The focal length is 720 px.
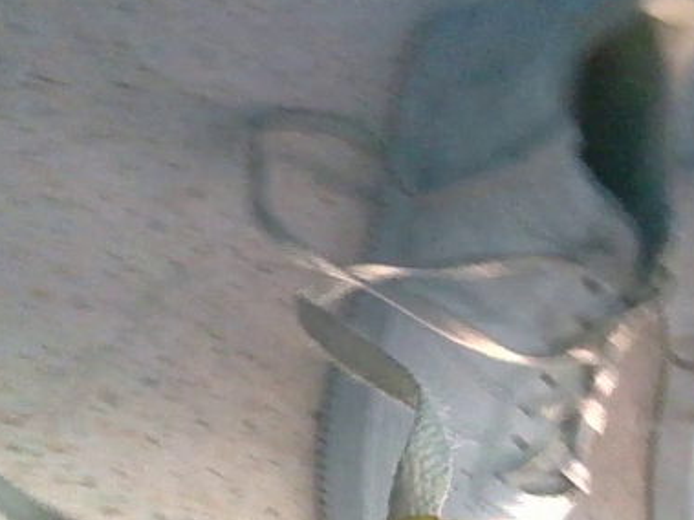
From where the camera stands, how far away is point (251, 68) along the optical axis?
27.5cm

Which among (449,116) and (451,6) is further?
(451,6)

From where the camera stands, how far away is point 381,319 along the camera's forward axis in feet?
0.90

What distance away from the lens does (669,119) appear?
270 mm

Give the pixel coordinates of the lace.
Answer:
(422, 467)

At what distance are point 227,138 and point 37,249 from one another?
7.6 centimetres

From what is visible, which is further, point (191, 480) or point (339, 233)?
point (339, 233)

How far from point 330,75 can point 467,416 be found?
145 mm

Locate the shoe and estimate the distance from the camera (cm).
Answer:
(482,134), 25.9 cm

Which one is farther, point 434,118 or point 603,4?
point 434,118

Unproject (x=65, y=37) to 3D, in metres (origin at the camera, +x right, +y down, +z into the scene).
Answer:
(-0.088, -0.070, 0.239)

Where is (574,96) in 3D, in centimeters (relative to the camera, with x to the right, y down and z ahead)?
(8.1, -5.8, 25.0)

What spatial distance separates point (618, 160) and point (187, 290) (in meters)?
0.17

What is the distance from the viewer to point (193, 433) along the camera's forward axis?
0.26 metres

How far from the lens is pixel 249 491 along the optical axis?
10.57 inches

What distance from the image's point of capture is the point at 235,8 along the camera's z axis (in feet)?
0.89

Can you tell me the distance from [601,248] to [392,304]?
0.08 meters

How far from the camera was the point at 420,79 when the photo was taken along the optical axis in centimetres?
30.1

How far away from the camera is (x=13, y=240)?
0.750ft
